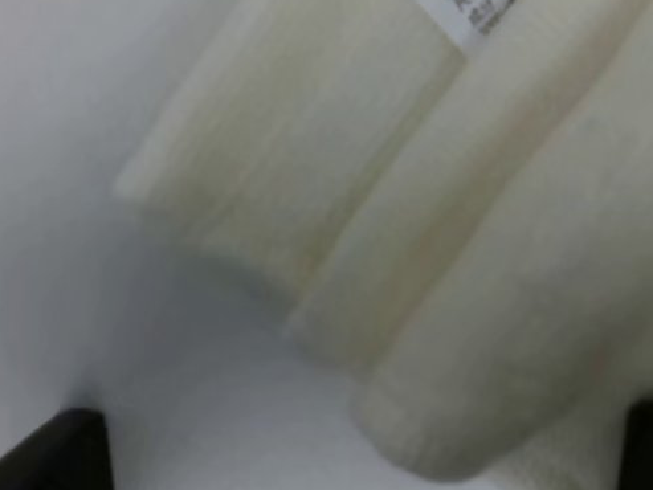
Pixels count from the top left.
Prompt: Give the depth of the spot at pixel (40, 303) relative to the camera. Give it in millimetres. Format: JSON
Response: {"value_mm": 116}

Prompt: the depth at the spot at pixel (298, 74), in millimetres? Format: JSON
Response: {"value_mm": 111}

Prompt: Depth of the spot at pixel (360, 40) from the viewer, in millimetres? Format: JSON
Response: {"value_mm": 111}

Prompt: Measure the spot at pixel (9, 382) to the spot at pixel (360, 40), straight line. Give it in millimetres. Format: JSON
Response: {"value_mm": 71}

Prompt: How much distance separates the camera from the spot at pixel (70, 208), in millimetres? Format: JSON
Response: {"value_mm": 111}

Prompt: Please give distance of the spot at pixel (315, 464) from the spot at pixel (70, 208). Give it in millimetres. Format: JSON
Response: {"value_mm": 54}

